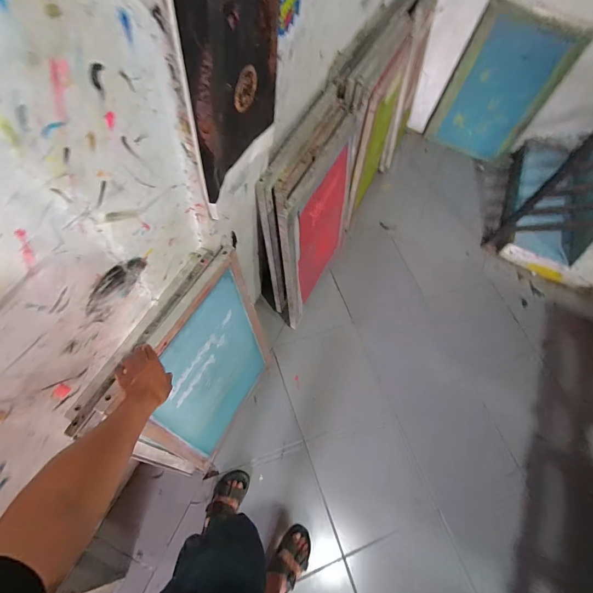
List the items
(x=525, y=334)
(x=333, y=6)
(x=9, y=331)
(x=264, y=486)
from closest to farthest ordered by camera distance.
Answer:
(x=9, y=331) < (x=333, y=6) < (x=264, y=486) < (x=525, y=334)

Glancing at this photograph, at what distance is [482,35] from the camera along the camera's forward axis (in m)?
2.03

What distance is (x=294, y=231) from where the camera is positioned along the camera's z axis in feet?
3.48

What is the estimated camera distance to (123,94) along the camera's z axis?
0.46 meters

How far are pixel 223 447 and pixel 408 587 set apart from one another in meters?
0.92

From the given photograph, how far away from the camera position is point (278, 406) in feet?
4.75

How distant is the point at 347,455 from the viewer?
1.58 meters

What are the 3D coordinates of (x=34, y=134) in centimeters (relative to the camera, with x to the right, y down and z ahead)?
(-28.4, -17.5, 37.8)

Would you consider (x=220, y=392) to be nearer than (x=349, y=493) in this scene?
Yes

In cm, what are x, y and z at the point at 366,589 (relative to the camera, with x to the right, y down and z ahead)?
(28.5, 118.8, 141.3)

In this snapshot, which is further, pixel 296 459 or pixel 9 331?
pixel 296 459

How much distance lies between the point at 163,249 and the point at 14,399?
14.30 inches

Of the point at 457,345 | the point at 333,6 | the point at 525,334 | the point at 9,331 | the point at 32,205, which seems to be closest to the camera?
the point at 32,205

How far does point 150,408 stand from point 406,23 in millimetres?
1801

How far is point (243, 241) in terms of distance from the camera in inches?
42.51

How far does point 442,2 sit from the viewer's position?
1.98m

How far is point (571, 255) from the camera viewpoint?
6.716 ft

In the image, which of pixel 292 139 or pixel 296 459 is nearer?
pixel 292 139

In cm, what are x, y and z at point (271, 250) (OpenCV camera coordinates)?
(-8.8, -16.2, 123.6)

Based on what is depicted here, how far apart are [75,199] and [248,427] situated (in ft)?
3.79

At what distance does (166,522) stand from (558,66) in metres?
3.04

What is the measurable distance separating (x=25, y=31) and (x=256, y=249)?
1.00 meters

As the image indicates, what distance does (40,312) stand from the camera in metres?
0.51
